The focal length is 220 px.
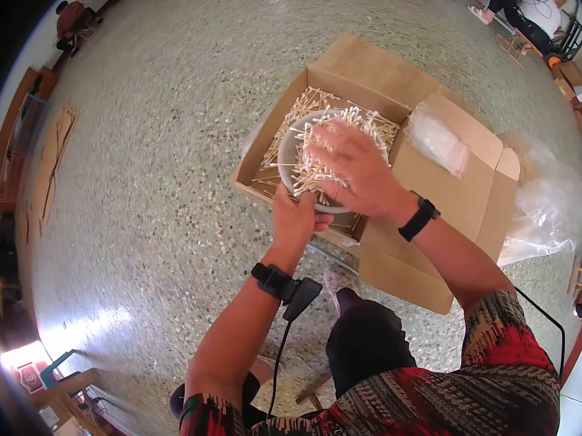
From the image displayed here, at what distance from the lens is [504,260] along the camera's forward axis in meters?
0.391

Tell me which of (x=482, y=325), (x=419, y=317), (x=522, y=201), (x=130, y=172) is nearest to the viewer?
(x=482, y=325)

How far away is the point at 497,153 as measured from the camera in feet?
1.137

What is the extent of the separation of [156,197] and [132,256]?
0.288 meters

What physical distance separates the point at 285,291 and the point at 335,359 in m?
0.146

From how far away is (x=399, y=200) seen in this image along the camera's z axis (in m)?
0.285

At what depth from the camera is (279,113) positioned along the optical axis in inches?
18.67

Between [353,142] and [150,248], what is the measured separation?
87.5cm

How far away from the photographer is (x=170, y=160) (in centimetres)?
81.5

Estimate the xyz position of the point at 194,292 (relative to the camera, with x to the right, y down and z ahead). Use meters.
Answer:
(-0.376, 0.278, 0.767)

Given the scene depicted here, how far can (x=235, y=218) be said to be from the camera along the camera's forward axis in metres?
0.774

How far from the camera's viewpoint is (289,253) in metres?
0.305

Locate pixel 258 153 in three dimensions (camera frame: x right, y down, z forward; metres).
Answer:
(-0.074, -0.141, 0.476)

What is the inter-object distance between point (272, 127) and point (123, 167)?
2.796 ft

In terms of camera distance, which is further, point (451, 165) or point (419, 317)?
point (419, 317)

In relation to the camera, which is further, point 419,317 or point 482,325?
point 419,317

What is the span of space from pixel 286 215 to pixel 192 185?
2.016ft

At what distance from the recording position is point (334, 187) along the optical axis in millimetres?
306

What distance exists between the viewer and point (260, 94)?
803mm

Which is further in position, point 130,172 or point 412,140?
point 130,172

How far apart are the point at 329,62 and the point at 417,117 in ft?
1.024

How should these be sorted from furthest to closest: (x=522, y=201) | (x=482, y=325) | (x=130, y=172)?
(x=130, y=172) > (x=522, y=201) > (x=482, y=325)

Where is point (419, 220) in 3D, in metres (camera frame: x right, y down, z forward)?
(0.182, 0.004, 0.280)
